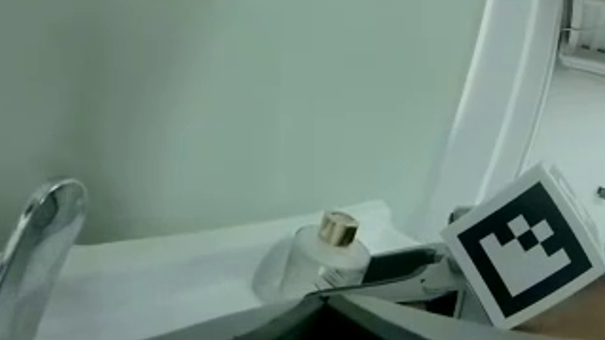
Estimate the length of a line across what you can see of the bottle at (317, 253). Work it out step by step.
Real span ≈ 6.2 cm
Edges: (286, 260), (360, 244)
Apparent span = sqrt((360 - 286)^2 + (260 - 244)^2) = 76 px
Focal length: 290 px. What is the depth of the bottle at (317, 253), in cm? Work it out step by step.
Depth = focal length * real span / apparent span = 290 * 6.2 / 76 = 23.7 cm
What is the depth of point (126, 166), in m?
0.280
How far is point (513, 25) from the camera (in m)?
1.011
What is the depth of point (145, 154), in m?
0.293
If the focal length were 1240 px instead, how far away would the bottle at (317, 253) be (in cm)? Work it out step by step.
Depth = focal length * real span / apparent span = 1240 * 6.2 / 76 = 101.2 cm
